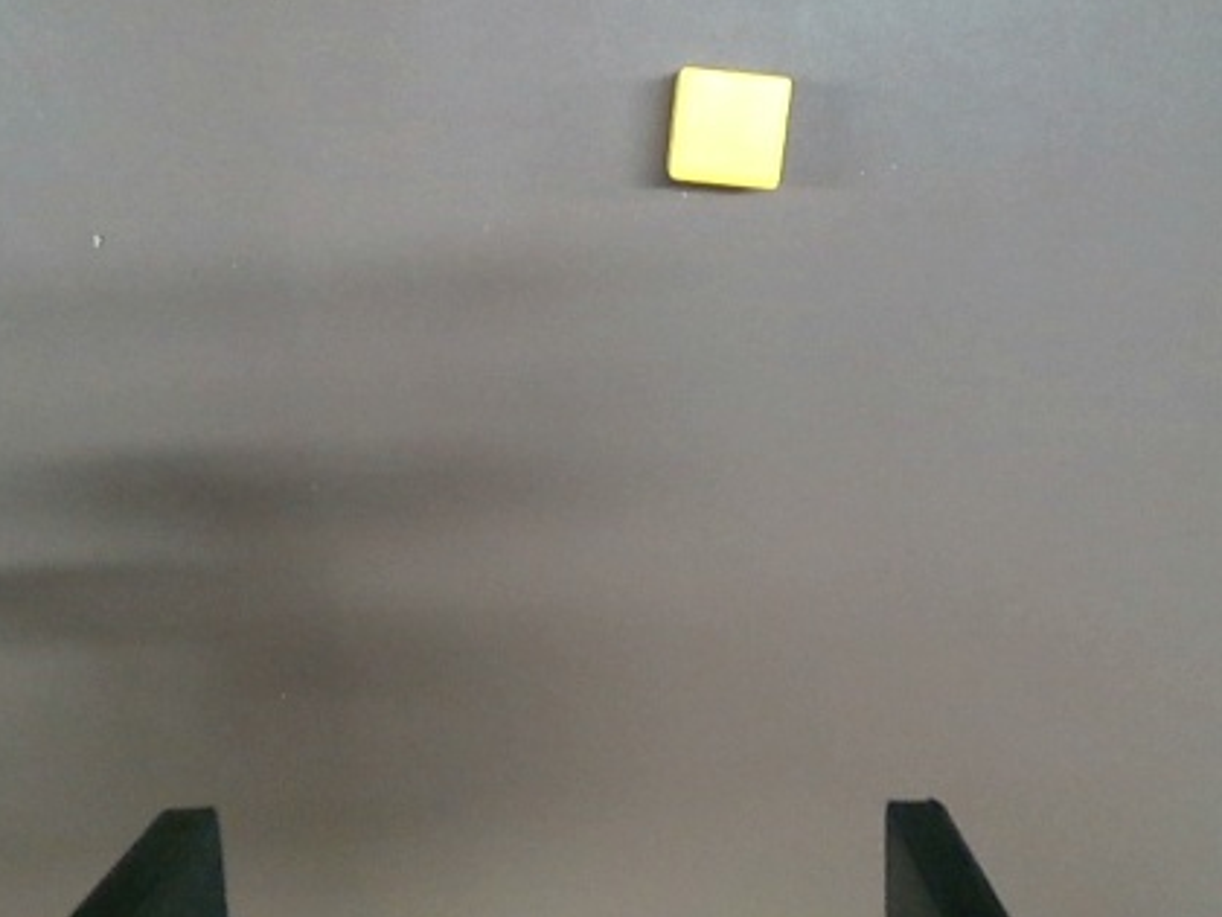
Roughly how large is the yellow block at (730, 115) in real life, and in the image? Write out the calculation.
True span ≈ 5.1 cm
Edges: (723, 183), (735, 70)
Span in pixels = √((735 - 723)² + (183 - 70)²) = 114 px
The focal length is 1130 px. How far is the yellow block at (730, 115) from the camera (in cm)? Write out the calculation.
Depth = focal length · true span / span in pixels = 1130 · 5.1 / 114 = 50.6 cm
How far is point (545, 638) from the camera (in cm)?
62.6
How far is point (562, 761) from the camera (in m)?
0.646
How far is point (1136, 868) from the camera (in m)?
0.661
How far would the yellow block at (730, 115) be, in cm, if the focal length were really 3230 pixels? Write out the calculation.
Depth = focal length · true span / span in pixels = 3230 · 5.1 / 114 = 144.5 cm
